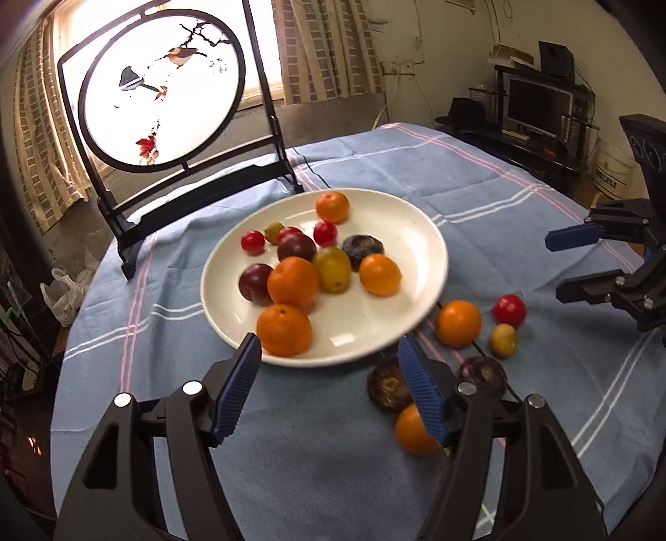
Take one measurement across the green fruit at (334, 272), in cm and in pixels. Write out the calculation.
Real size: about 4.4 cm
Edges: (325, 247), (342, 292)
Size in pixels = sqrt((342 - 325)^2 + (292 - 247)^2) = 48 px
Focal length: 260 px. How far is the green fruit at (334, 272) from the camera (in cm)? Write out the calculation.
Distance from the camera = focal length * real size / size in pixels = 260 * 4.4 / 48 = 23.8 cm
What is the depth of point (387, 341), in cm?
16.9
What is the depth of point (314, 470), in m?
0.136
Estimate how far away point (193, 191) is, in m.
0.395
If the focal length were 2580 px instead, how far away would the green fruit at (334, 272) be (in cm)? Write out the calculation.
Distance from the camera = focal length * real size / size in pixels = 2580 * 4.4 / 48 = 236.5 cm
